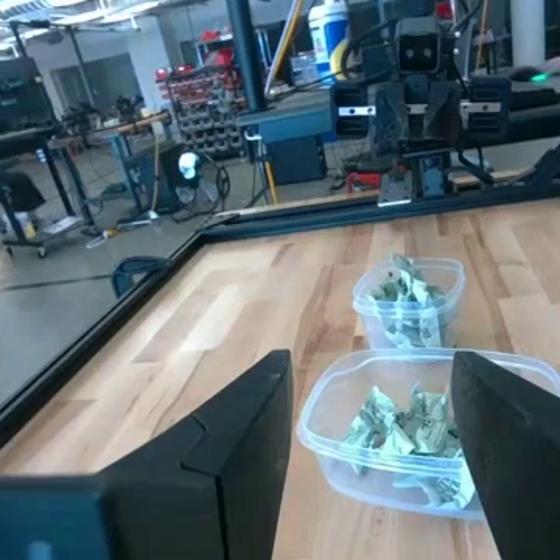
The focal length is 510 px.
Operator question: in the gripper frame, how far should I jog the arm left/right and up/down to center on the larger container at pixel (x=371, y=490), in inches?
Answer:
0.4 in right, then 4.7 in down.
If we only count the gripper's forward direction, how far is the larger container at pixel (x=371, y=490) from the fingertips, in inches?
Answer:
Approx. 3.8 in.
